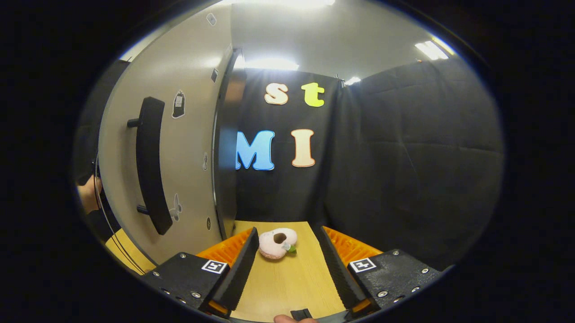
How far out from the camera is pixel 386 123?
0.653m

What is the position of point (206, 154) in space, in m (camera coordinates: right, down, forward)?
(-0.214, -0.031, 0.337)

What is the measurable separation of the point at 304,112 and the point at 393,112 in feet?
2.252

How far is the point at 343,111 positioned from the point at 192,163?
1.107m

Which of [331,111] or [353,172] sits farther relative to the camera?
[331,111]

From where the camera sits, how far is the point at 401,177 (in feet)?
1.792

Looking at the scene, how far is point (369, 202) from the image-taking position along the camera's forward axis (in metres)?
0.701

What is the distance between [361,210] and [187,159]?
2.861 ft

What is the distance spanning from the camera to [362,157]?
801mm

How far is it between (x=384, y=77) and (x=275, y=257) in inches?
50.70

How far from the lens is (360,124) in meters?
0.837

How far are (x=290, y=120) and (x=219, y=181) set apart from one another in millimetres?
832

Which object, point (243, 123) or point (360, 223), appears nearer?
point (360, 223)

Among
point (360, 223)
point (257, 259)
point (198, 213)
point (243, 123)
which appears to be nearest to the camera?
point (198, 213)

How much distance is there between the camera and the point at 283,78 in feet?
3.568

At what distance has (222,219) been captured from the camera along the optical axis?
0.414m

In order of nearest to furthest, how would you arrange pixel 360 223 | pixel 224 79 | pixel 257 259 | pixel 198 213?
pixel 198 213 < pixel 224 79 < pixel 257 259 < pixel 360 223

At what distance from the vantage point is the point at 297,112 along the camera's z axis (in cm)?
108.1

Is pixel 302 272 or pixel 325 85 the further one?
pixel 325 85

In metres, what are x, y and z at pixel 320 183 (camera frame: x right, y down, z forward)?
(0.247, 0.163, 1.072)

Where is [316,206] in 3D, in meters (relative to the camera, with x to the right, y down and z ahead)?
(0.223, 0.368, 1.062)

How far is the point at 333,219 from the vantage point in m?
0.935

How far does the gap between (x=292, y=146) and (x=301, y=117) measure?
283 mm
